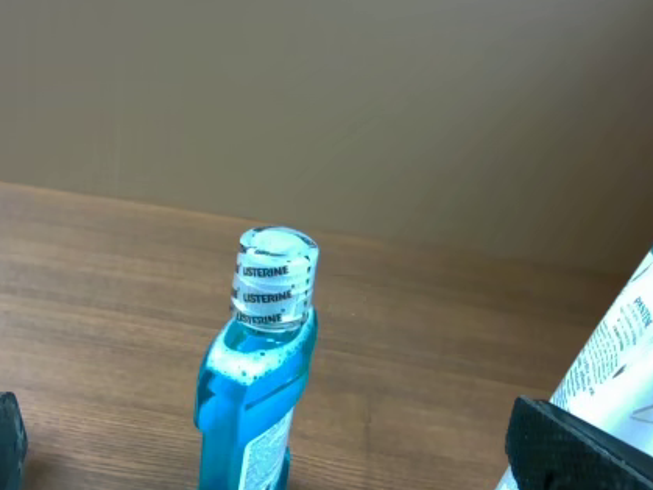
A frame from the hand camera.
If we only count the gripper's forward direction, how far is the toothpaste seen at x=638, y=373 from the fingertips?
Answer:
About 7.6 centimeters, forward only.
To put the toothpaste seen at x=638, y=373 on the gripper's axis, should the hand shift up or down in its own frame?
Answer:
It's down in the gripper's frame.
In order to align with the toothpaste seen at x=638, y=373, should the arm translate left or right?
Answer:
Pretty sure it's right.
